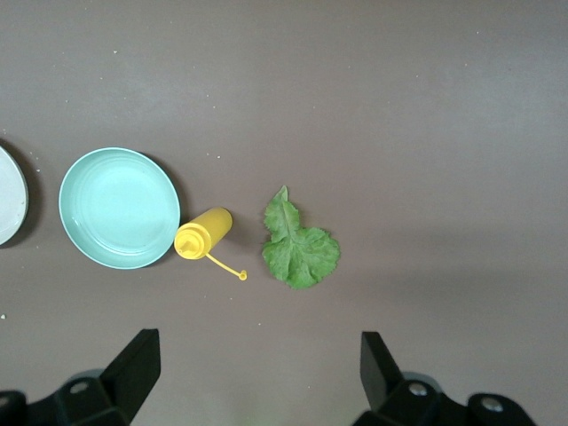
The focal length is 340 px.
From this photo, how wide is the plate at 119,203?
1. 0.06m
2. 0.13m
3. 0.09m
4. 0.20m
4.
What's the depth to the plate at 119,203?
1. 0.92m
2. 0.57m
2.
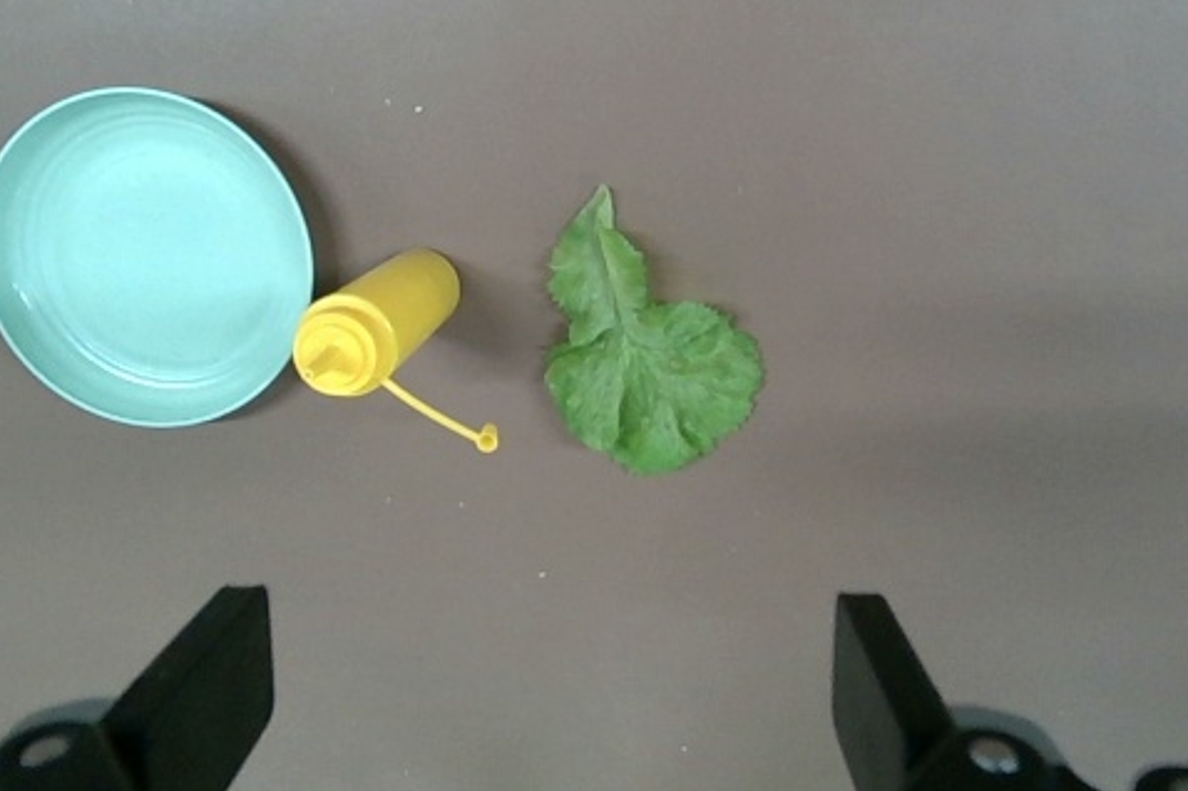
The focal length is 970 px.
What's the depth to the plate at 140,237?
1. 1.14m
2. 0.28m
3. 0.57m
3.
